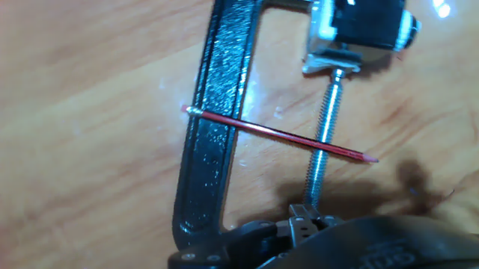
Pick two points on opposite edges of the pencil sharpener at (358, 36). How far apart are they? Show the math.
Real size ≈ 7.8 cm
Opposite edges: (307, 36), (415, 36)
Size in pixels = 415 - 307 = 108 px
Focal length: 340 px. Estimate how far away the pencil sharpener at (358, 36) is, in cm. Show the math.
Distance from the camera = focal length · real size / size in pixels = 340 · 7.8 / 108 = 24.6 cm
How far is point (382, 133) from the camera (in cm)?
32.3
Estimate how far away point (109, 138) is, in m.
0.32
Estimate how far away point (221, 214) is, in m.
0.32
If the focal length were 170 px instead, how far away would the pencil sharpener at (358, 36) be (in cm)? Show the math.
Distance from the camera = focal length · real size / size in pixels = 170 · 7.8 / 108 = 12.3 cm
